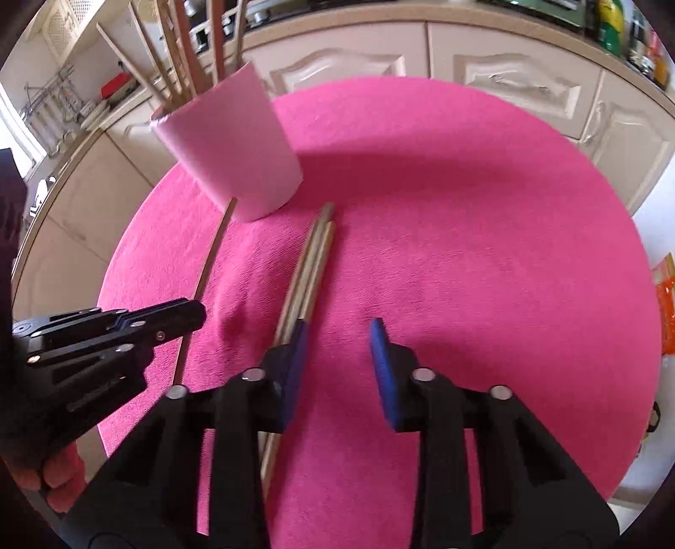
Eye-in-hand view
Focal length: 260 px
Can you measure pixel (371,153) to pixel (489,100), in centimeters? about 16.7 centimeters
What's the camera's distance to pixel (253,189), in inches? about 6.7 inches
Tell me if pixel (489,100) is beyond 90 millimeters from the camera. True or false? true
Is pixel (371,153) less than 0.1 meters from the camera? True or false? false
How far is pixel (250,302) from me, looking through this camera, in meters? about 0.156 meters
